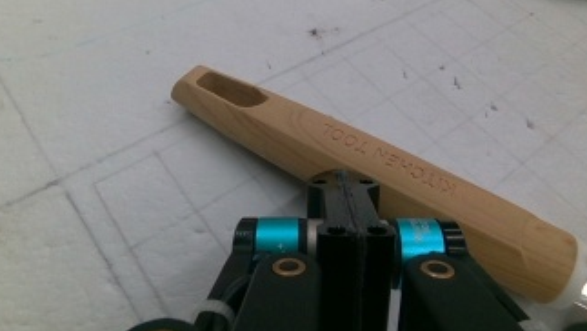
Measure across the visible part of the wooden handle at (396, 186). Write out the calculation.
Actual size ≈ 11.8 cm
Edges: (185, 76), (582, 283)
Size in the image = √((582 − 185)² + (283 − 76)²) = 448 px
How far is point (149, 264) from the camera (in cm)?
10.2
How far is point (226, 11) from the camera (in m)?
0.159
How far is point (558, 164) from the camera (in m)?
0.138
